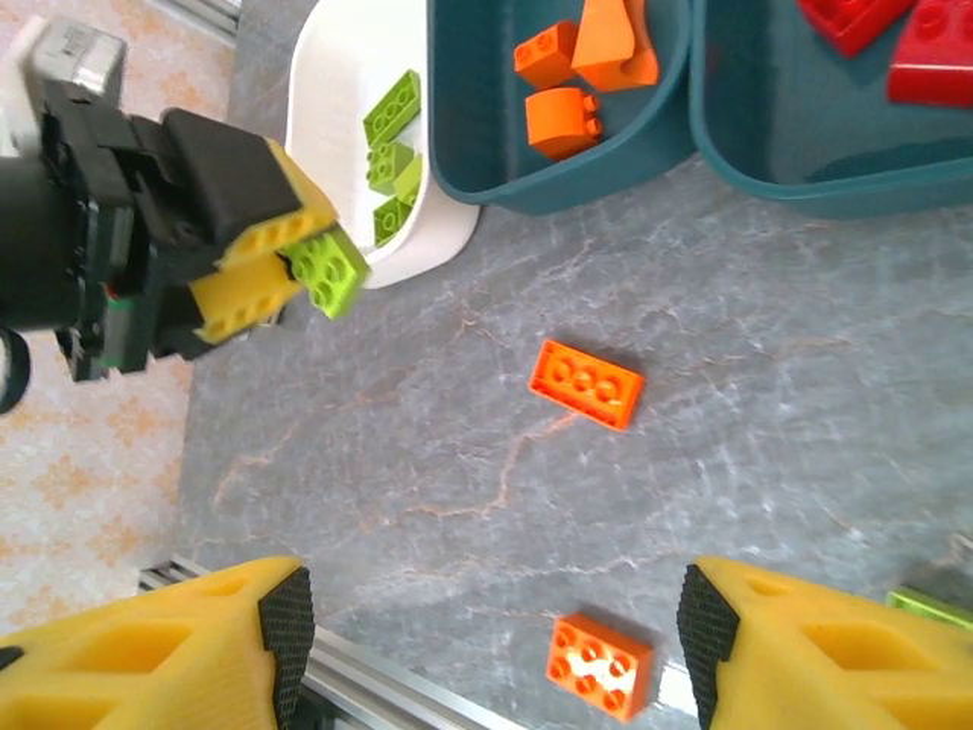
the orange lego at pixel <579, 380>, width
Use m. Number only. 0.031
Out of the orange lego at pixel <579, 380> and the dark teal tub at pixel <484, 160>, which one is the farther away? dark teal tub
Estimate the distance between the camera and the orange brick at pixel <541, 60>. Use m. Number only. 0.359
